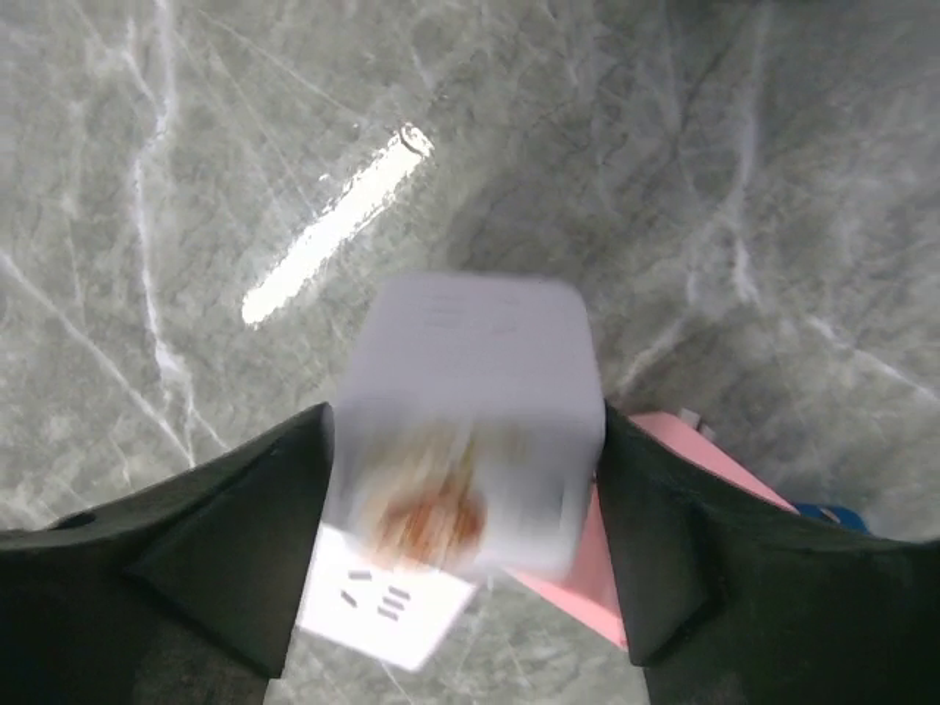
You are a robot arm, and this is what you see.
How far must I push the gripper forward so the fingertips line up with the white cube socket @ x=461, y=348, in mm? 7 mm.
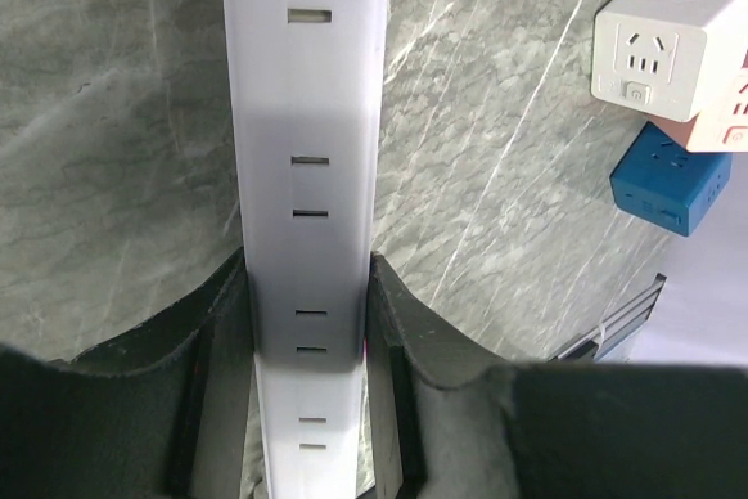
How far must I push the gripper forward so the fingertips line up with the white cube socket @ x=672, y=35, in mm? 149 mm.
